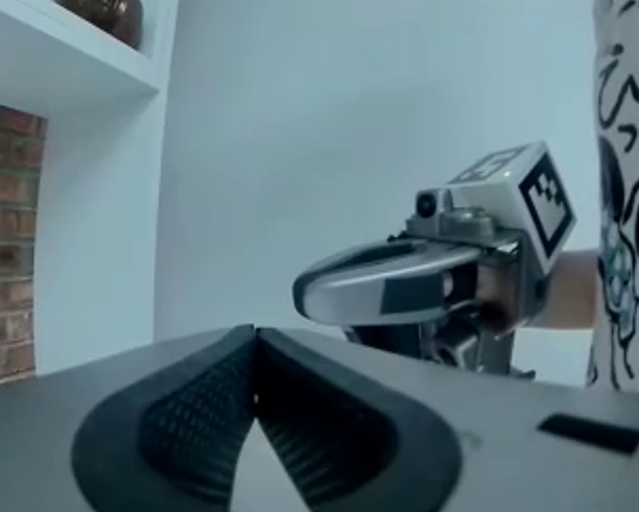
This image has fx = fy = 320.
farther from lens, point (x=362, y=26) or point (x=66, y=68): Point (x=362, y=26).
farther from lens, point (x=271, y=32) or point (x=83, y=26): Point (x=271, y=32).
range point (x=521, y=3) to point (x=66, y=68): 73.9 centimeters.
depth reading for point (x=333, y=142): 56.4 centimeters.
point (x=521, y=3) depth: 44.7 centimeters.
point (x=333, y=142) ↔ point (x=362, y=26) distance: 24.5 centimeters.
point (x=83, y=26) ↔ point (x=282, y=290) distance: 52.7 centimeters.
range to point (x=282, y=290): 61.9 centimeters.
